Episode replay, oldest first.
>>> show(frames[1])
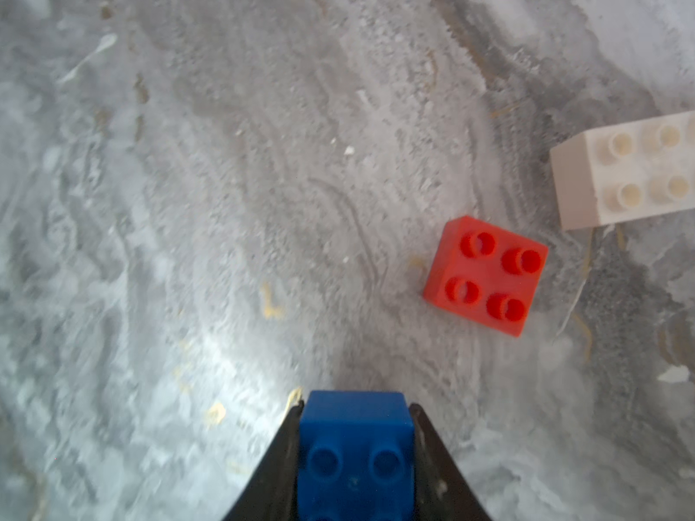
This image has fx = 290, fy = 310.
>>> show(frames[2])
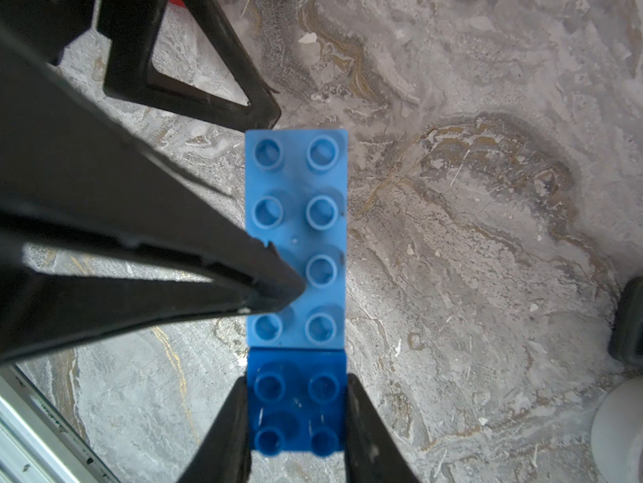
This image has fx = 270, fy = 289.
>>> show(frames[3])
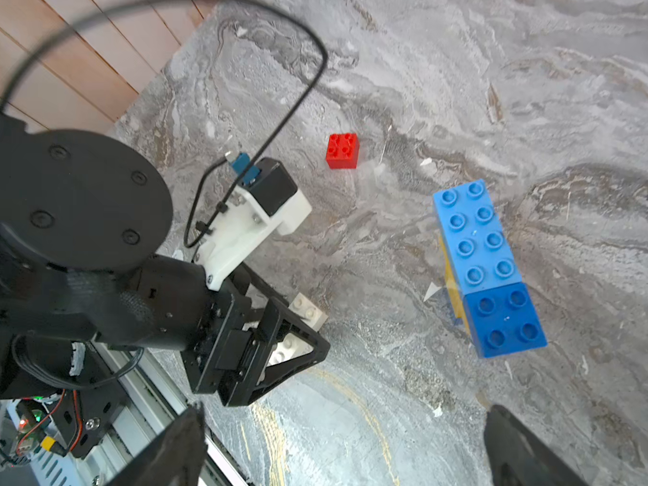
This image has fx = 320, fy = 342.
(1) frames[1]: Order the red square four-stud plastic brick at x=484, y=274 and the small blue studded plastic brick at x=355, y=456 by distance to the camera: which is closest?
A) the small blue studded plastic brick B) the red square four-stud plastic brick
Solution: A
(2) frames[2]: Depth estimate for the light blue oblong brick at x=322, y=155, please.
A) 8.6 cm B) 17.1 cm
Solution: A
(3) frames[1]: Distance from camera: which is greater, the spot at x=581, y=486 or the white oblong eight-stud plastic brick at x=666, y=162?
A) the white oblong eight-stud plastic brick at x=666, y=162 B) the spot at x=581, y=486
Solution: B
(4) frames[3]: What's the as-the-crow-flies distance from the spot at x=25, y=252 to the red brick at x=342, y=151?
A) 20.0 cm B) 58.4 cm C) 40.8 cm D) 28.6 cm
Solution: D
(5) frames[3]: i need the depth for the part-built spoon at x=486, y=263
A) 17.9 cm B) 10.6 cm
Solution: A
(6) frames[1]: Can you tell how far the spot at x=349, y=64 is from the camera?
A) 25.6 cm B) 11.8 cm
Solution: B
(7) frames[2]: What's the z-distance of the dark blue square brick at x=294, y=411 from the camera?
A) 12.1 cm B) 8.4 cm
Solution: B
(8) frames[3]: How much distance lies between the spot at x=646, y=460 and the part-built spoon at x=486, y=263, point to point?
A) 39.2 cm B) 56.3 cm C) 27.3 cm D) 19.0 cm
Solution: D
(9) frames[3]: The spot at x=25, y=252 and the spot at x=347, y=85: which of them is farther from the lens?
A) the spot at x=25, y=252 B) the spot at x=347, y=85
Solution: B
